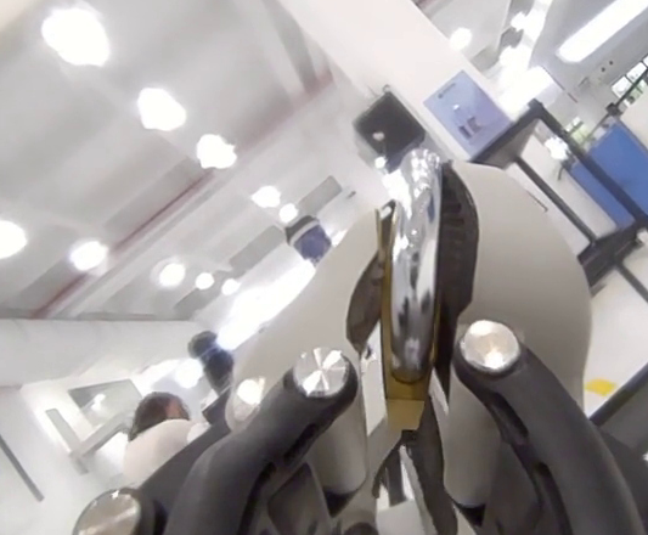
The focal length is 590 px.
distance from camera to the point at [209, 128] in m? Reply in plain English. Its depth is about 5.42 m.
How much distance separates the camera from the point at [642, 108] in m? Reply in plain English. Roughly 3.10 m.
The point at [68, 277] — depth in m? Reply in plain English. 6.13 m.
I need the actual distance from the point at [61, 319] to the point at [209, 128], not the on-screen one. Answer in m. Reply in plain English. 2.51 m
which one is more distant the point at [61, 319] or the point at [26, 79]
Reply in plain English. The more distant is the point at [61, 319].
Could you work out the distance between the point at [26, 79] and the point at [178, 315] in m? Reply in plain English. 3.66 m
Would the point at [198, 254] be more than 9 m from the camera in this shot? No.
What's the distance to the point at [178, 315] from the camera position in m? Reply in plain English. The camera is 7.12 m from the point at [178, 315].
